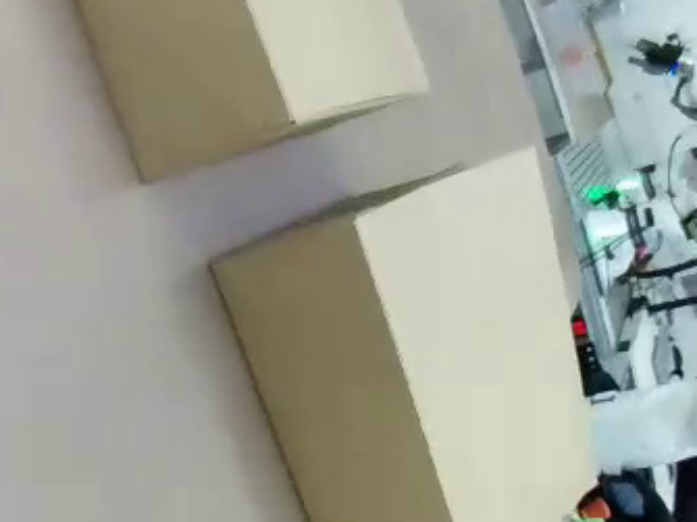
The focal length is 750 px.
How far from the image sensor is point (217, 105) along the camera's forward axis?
308mm

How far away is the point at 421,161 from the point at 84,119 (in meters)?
0.38

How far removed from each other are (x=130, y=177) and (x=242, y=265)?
7.0 cm

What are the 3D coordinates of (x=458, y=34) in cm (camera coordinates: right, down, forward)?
(13.0, -26.8, 85.6)

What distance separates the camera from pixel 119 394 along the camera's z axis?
0.30 m

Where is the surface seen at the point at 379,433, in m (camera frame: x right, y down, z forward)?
(0.016, 0.084, 0.360)

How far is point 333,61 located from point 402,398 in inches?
6.24

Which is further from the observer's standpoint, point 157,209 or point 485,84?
point 485,84

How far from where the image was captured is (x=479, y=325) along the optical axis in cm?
42.1

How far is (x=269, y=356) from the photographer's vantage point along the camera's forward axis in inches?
14.76

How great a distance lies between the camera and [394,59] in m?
0.41

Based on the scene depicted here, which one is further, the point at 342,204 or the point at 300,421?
the point at 342,204

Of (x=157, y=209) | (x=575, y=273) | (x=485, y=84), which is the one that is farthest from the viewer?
(x=575, y=273)

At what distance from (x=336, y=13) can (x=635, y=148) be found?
3.09 m

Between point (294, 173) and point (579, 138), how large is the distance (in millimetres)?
1731

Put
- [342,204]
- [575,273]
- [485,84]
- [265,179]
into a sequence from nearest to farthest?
[265,179] → [342,204] → [485,84] → [575,273]

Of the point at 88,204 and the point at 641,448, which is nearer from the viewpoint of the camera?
the point at 88,204

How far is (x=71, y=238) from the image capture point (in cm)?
30.0

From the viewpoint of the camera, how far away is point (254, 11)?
0.29 metres

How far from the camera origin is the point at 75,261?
0.30 meters

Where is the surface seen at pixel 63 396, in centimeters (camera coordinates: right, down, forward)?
(-11.1, 5.1, 27.6)

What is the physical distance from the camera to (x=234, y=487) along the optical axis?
35.0cm

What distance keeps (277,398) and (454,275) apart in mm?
115
